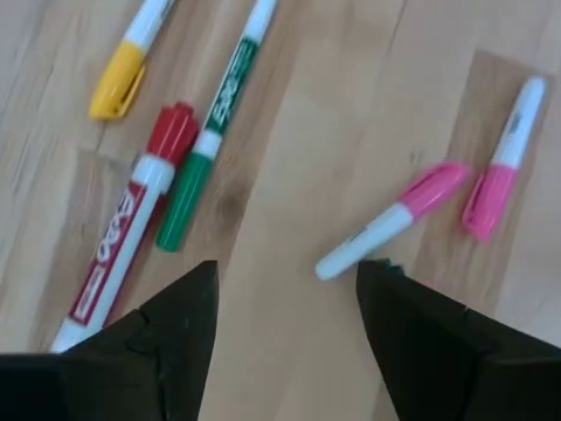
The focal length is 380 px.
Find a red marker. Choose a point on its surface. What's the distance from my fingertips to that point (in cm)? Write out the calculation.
Where the fingertips would meet: at (292, 280), depth ≈ 11.0 cm
Red marker: at (175, 130), depth ≈ 16.6 cm
Ahead = object depth − fingertip depth = 16.6 − 11.0 = 5.6 cm
Right of the fingertips ≈ -4.6 cm
Down from the fingertips ≈ -5.6 cm
Distance = √(ahead² + right² + down²) = √(5.6² + (-4.6)² + (-5.6)²) = 9.2 cm
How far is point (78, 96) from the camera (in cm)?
17.7
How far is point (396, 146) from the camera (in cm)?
18.7
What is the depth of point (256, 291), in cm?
17.8
